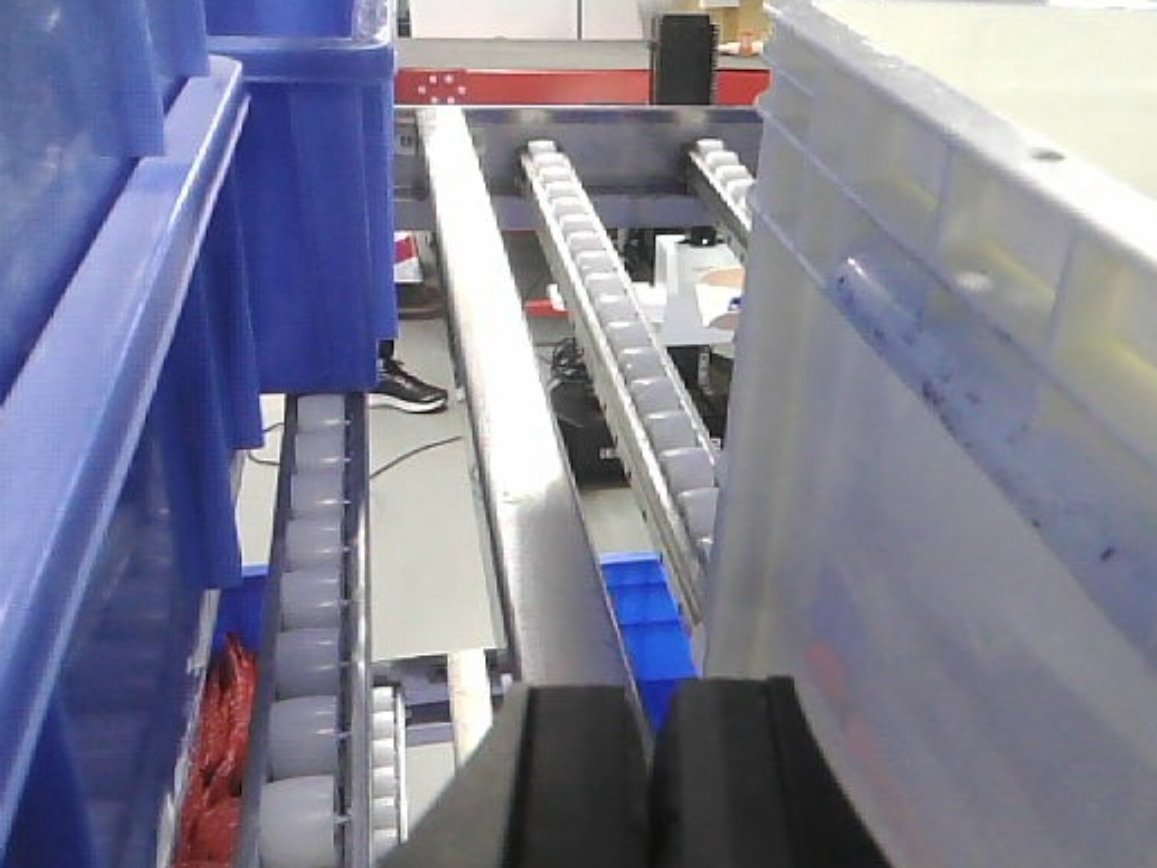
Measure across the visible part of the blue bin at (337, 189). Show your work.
Actual span ≈ 6.6 cm
Edge pixels: (242, 190), (389, 189)
Span in pixels = √((389 − 242)² + (190 − 189)²) = 147 px
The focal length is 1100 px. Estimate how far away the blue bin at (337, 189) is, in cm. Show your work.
Distance from the camera = focal length × actual span ÷ span in pixels = 1100 × 6.6 ÷ 147 = 49.4 cm
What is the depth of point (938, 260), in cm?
20.3
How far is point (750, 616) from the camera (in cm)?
35.2
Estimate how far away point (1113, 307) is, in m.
0.156
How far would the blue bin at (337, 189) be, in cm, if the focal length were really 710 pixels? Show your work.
Distance from the camera = focal length × actual span ÷ span in pixels = 710 × 6.6 ÷ 147 = 31.9 cm
